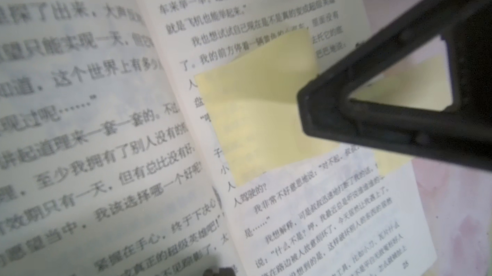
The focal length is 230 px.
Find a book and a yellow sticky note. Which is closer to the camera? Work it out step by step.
Book: pixel (68, 205), depth: about 7.5 cm
Yellow sticky note: pixel (249, 89), depth: about 10.7 cm
Depths: 7.5 < 10.7
Closer: book
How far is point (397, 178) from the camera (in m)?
0.144
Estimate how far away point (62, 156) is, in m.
0.074
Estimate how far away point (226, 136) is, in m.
0.105
